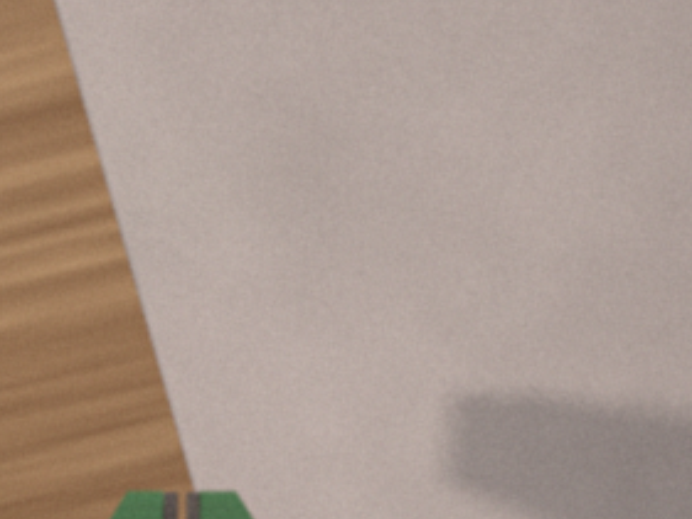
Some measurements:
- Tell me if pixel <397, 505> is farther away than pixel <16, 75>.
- Yes
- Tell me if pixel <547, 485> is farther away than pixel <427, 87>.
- Yes
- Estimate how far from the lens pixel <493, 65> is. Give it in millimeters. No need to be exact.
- Approximately 135 mm.
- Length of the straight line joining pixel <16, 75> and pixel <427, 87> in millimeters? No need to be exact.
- Close to 55 mm.
